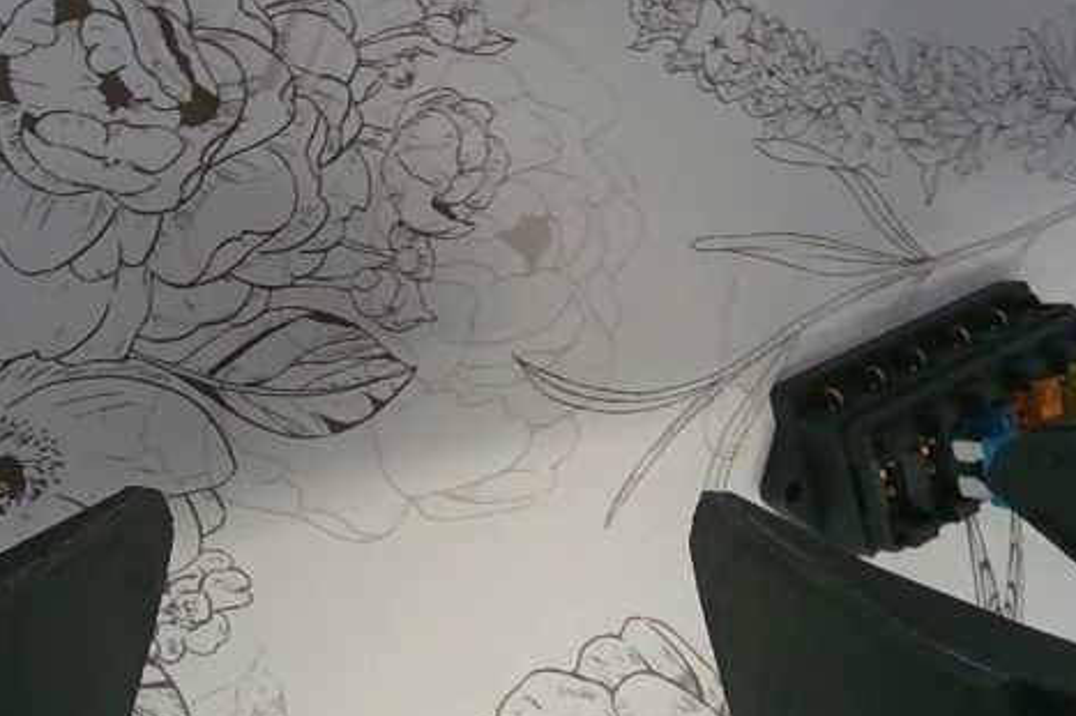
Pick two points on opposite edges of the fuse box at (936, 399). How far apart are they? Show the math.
True size ≈ 5.2 cm
Edge pixels: (902, 325), (985, 505)
Size in pixels = √((985 − 902)² + (505 − 325)²) = 198 px
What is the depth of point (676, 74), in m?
0.219
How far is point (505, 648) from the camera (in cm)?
21.4
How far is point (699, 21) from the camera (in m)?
0.220
